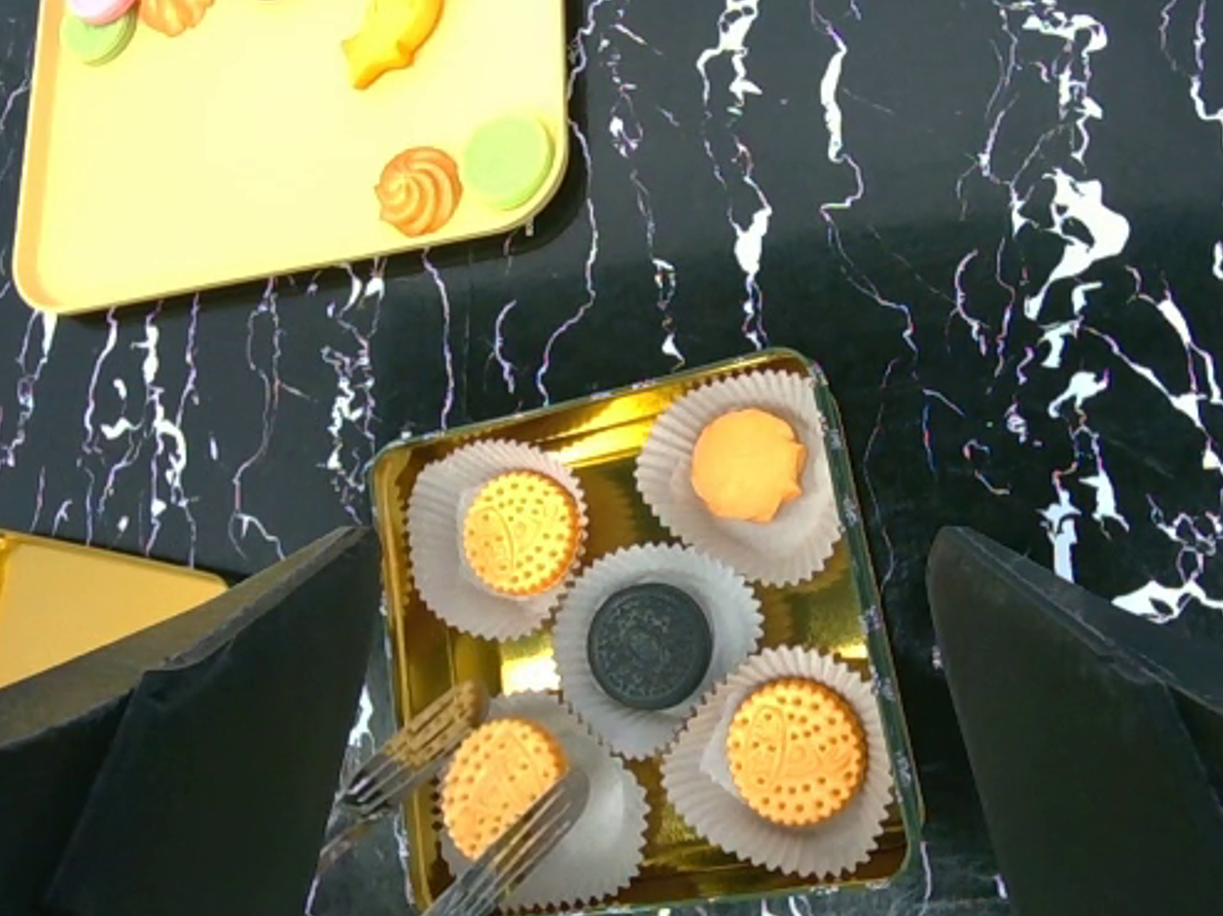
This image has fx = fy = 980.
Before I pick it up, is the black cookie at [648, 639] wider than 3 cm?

yes

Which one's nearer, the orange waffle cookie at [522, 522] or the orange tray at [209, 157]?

The orange waffle cookie sits closer.

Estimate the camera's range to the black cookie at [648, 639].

I'd estimate 35.3 cm.

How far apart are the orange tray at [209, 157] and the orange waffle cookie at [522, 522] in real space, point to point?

Around 26.6 cm, point to point.

